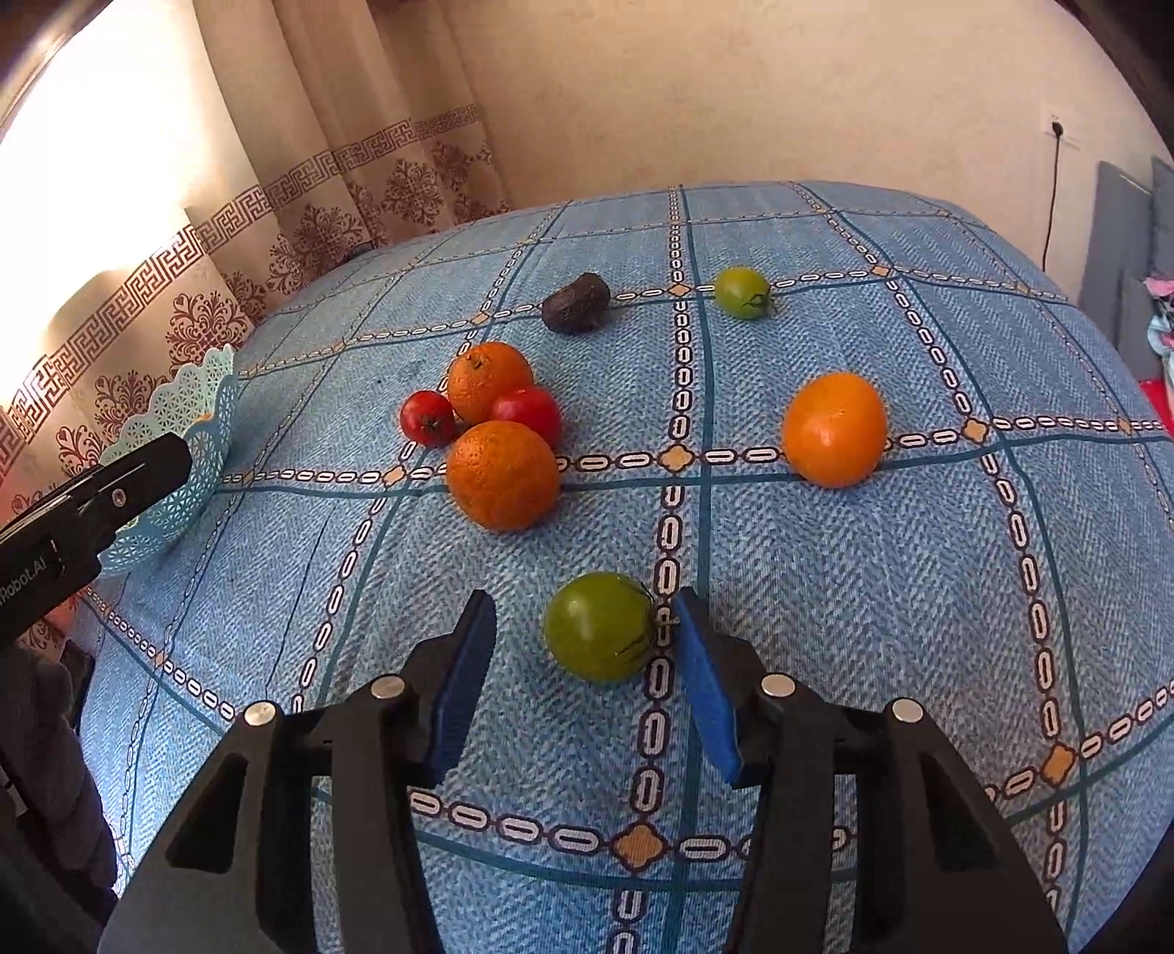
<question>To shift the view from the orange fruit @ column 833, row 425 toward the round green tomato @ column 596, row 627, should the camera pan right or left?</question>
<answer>Left.</answer>
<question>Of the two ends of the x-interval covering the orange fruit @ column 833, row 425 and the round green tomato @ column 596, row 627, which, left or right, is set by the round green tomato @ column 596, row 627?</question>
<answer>Left.</answer>
